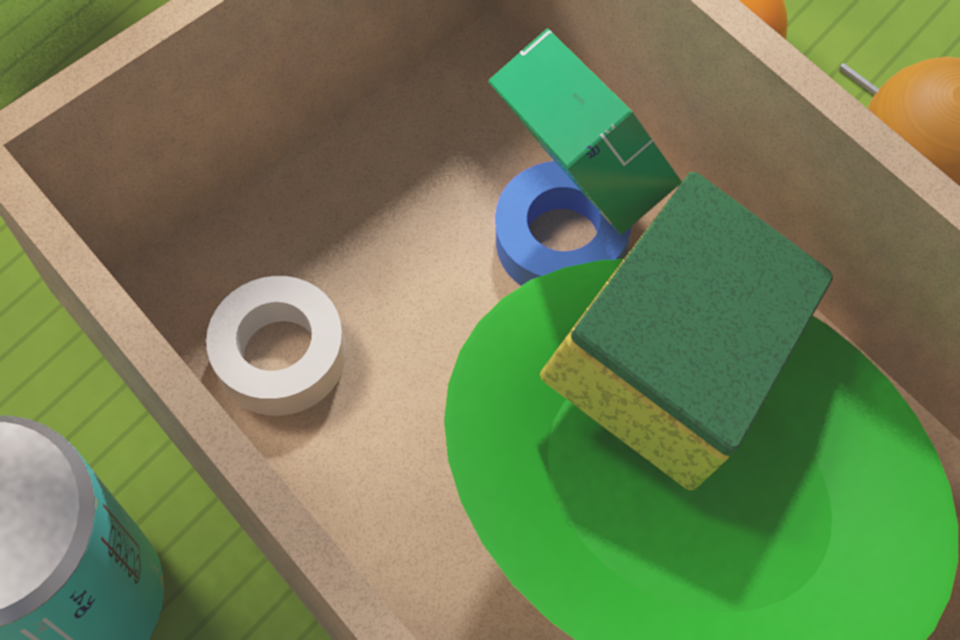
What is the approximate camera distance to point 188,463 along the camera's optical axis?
0.575 metres

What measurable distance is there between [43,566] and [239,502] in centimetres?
6.6

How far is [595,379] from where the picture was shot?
46.8cm

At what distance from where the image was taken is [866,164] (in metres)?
0.500

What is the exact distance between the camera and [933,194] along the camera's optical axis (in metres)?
0.486

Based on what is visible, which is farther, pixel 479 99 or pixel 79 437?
pixel 479 99

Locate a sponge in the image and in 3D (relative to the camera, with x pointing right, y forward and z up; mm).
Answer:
(690, 332), at (73, 478, -4)

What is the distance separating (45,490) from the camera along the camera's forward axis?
0.455 metres

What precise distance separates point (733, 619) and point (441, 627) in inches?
5.08

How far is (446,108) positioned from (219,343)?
160mm

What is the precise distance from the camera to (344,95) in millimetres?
636

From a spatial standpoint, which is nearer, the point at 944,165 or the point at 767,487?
the point at 767,487

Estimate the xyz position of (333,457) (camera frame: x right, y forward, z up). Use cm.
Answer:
(-6.1, 57.2, -5.7)

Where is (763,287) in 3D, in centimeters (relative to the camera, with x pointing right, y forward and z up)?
(10.3, 50.4, 1.2)

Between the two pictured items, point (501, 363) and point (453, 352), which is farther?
point (453, 352)

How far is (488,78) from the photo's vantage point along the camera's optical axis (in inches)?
25.71

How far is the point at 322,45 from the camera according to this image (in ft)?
1.954

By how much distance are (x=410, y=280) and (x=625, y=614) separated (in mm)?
211
